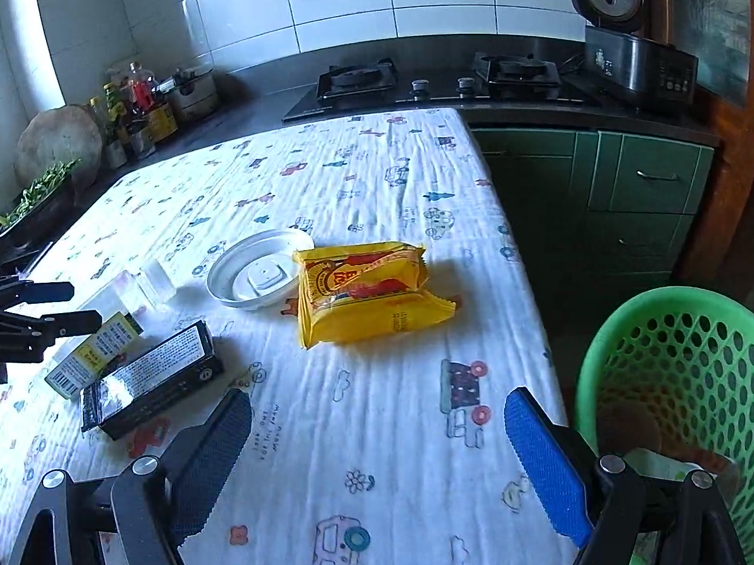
Quick check: is the yellow wrapper at (358, 292) too wide for fingers that open to 0.04 m? Answer yes or no.
yes
Given the lid at (258, 271), is the green perforated basket at (666, 334) left or right of it in the image?
right
Which way across the photo must the green perforated basket at (666, 334) be dragged so that it reaches the yellow wrapper at (358, 292)? Answer right or left.
left
